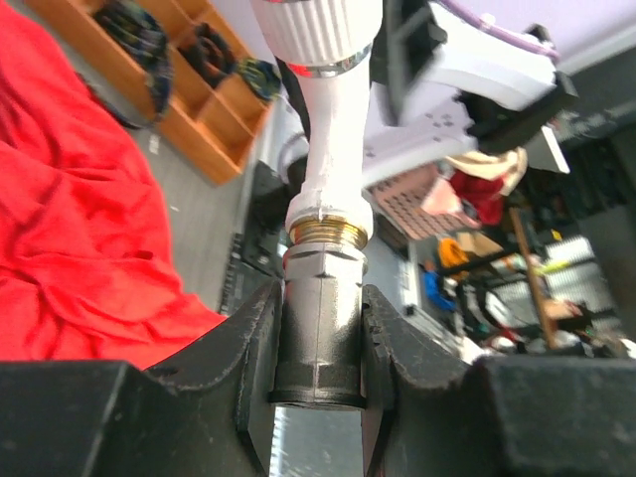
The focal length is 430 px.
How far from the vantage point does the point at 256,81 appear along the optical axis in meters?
0.713

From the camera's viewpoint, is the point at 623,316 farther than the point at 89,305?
Yes

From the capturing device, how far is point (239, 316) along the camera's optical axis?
107 mm

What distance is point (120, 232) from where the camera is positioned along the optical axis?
43.5cm

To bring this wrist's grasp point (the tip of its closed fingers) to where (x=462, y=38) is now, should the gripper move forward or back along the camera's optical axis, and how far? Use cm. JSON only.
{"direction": "forward", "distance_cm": 20.8}

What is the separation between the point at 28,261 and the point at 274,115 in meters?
0.564

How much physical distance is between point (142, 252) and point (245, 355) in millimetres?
391

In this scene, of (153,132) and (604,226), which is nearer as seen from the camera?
(153,132)

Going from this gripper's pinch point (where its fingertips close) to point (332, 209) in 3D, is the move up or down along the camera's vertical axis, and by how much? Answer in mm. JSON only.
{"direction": "up", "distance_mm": 28}

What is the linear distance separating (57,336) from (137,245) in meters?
0.124

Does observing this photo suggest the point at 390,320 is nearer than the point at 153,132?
Yes

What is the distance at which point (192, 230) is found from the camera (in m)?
0.562

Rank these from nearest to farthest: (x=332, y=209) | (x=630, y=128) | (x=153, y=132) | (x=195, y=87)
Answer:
(x=332, y=209)
(x=153, y=132)
(x=195, y=87)
(x=630, y=128)

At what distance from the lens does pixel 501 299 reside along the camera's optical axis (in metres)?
3.444

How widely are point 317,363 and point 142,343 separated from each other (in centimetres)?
37.3

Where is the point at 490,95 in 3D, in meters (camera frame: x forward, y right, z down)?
(0.438, 0.177, -0.146)

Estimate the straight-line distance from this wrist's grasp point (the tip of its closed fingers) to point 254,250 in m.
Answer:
0.496

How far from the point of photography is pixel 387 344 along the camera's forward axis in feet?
0.293

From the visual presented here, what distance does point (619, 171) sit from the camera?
3895mm

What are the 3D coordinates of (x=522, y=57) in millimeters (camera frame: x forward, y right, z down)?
(408, 196, -174)

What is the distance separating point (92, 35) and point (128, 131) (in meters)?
0.112

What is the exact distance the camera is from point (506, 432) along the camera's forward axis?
32 mm

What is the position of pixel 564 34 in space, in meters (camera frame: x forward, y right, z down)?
(0.748, 0.436, -0.360)

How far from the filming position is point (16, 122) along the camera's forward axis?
1.324ft

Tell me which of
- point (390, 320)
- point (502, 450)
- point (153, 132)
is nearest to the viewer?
point (502, 450)

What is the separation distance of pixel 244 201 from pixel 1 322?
1.270 ft

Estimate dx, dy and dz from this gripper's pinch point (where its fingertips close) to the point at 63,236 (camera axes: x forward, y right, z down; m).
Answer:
(0.228, -0.224, -0.021)
